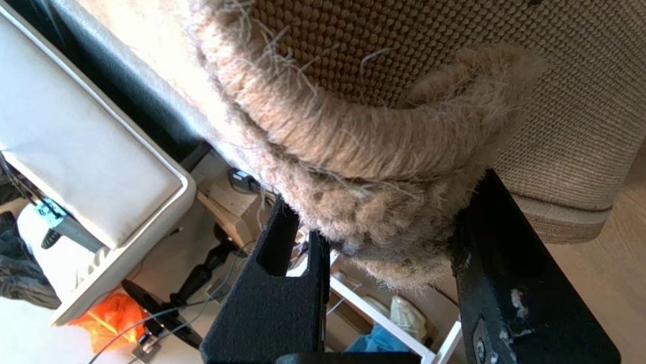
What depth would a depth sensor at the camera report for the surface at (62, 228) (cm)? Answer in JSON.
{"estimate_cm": 109}

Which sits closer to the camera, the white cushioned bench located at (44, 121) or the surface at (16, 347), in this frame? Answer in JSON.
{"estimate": "white cushioned bench located at (44, 121)"}

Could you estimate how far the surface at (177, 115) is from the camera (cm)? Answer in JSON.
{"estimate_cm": 128}

